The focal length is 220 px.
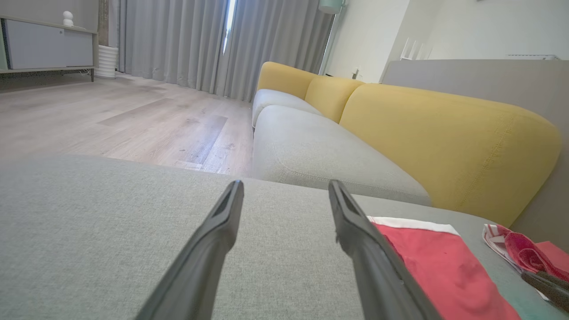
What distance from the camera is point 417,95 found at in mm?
990

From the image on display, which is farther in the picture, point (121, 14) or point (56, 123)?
point (121, 14)

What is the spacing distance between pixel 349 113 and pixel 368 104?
0.732 feet

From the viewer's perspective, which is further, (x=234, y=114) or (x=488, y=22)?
(x=234, y=114)

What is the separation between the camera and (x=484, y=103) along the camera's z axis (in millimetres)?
700

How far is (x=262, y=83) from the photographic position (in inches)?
106.04

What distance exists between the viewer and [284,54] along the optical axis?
10.822 feet

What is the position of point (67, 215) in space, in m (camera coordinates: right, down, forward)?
(-0.229, 0.049, 0.221)

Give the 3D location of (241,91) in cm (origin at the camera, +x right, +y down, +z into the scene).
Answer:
(-68.2, -123.4, 343.5)

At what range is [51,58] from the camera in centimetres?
163.5

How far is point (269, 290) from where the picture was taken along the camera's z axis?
0.20 meters

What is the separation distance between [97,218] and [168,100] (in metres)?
2.43

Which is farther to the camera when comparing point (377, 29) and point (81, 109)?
point (377, 29)

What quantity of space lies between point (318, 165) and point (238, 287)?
487mm

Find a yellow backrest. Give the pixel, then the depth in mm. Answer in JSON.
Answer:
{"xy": [444, 134], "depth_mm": 770}

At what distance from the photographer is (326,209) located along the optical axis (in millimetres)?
362

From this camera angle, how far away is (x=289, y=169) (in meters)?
0.62

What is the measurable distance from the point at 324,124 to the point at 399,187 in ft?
2.22
